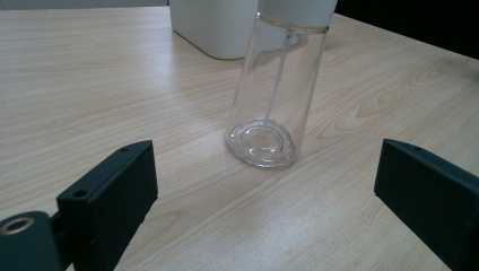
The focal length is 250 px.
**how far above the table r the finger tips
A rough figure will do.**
The tips are 6 cm up.

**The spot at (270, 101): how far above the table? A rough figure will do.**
It's 5 cm up.

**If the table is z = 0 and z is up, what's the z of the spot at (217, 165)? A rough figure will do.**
It's 0 cm up.

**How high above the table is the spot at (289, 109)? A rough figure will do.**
Its height is 5 cm.

